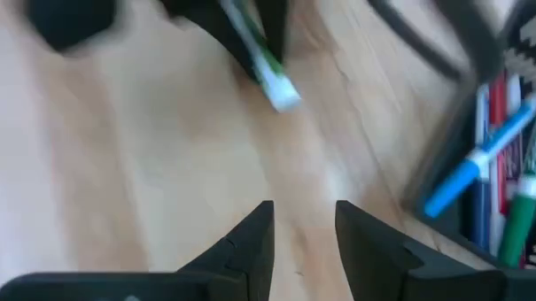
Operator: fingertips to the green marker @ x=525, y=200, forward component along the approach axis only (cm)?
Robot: 6.1 cm
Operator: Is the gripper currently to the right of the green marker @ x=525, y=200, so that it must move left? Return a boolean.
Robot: false
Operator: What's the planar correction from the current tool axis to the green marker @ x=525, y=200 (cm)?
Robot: 14.2 cm to the right; 2.8 cm down
